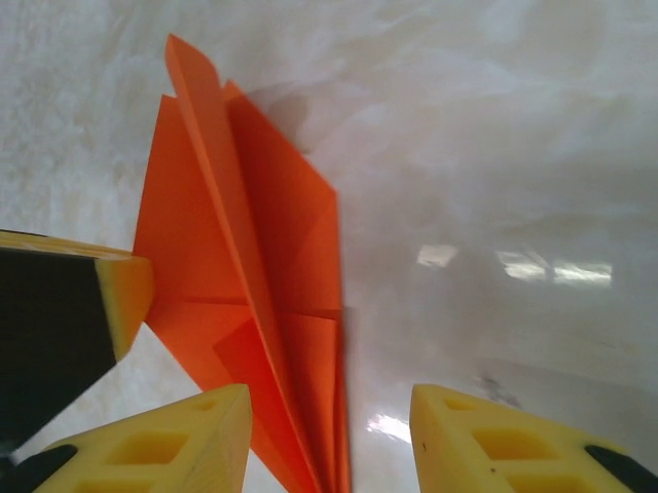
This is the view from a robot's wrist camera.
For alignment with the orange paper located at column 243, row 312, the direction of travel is left.
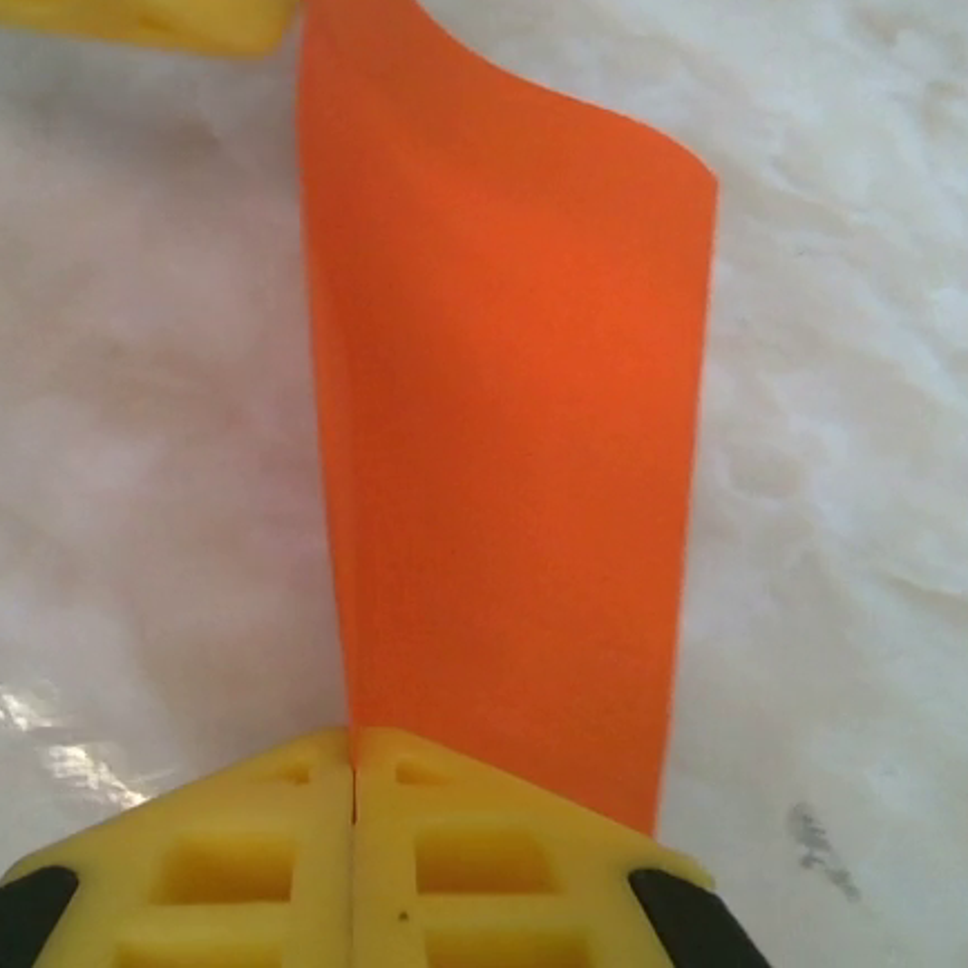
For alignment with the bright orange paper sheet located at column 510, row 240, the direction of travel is right.
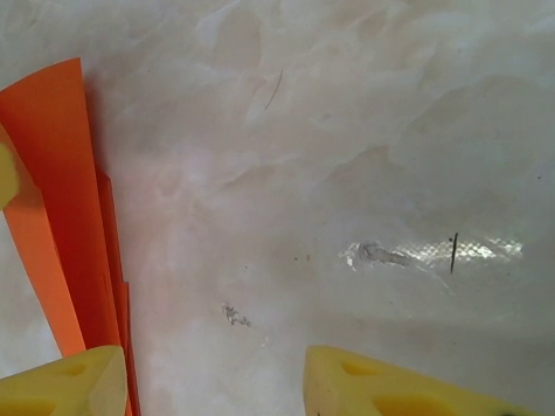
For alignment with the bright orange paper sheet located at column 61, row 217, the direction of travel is left.
